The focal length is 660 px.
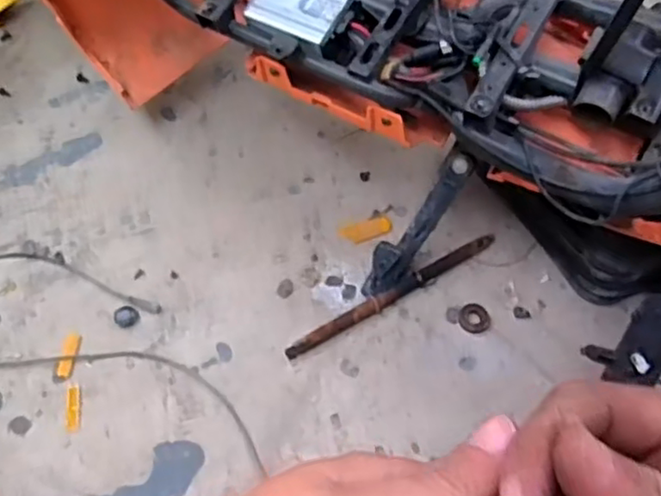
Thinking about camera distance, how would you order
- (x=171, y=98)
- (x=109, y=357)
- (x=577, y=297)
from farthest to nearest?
1. (x=171, y=98)
2. (x=577, y=297)
3. (x=109, y=357)

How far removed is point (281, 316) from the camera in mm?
742

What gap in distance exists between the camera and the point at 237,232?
0.793m

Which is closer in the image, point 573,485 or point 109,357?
point 573,485

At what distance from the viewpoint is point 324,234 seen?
80.0 centimetres

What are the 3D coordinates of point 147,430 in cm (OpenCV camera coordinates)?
(-18.6, 18.5, 67.1)

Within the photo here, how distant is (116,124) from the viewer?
86.7 cm

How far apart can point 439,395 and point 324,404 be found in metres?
0.124

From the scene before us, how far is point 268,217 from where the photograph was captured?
31.74 inches

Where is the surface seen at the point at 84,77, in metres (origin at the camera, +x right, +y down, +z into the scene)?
(-0.334, -0.231, 0.899)

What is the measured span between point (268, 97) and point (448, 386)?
45.9cm

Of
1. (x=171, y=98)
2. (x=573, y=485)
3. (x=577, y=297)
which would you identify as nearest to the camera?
(x=573, y=485)

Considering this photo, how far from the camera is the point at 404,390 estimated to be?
710 millimetres

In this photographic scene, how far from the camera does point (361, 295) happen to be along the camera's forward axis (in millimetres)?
761

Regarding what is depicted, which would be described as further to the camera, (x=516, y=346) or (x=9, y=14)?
(x=9, y=14)

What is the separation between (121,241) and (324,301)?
25.0 cm

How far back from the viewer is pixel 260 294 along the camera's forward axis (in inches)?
29.61

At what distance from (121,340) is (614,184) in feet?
1.697

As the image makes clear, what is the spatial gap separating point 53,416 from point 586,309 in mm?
599

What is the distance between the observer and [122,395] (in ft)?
2.255

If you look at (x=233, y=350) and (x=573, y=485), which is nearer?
(x=573, y=485)

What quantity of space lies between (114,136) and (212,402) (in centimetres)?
38.2

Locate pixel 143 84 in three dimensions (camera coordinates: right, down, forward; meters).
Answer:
(-0.235, -0.205, 0.830)
